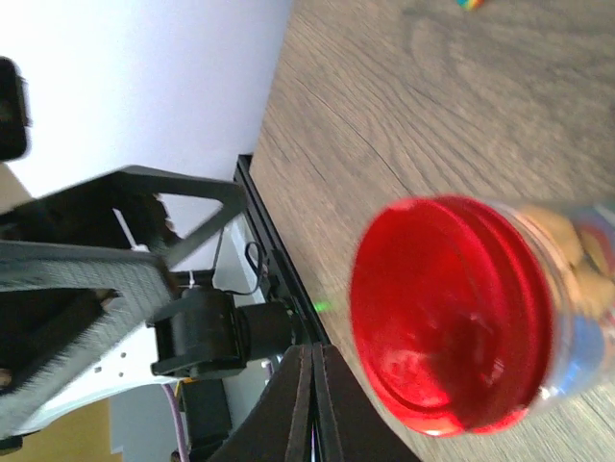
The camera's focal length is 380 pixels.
(1) What's the camera's distance to the spot at pixel (223, 318)? [cm]
Solution: I'd estimate 37.6 cm.
(2) Find the distance between the spot at pixel (497, 132) and the camera. [cm]
Solution: 21.4 cm.
(3) Would the spot at pixel (53, 150) be farther from the viewpoint than the spot at pixel (479, 269)? (Y/N)
Solution: Y
(4) what depth is the spot at pixel (484, 404) at
[cm]
Solution: Estimated at 8.4 cm.
(5) Checking: how far is the spot at pixel (531, 399) from my camera right now? [cm]
Solution: About 8.2 cm.
(6) In this photo, does the spot at pixel (449, 200) lie less than 20 cm from the point the shot was taken from? (Y/N)
Solution: Y
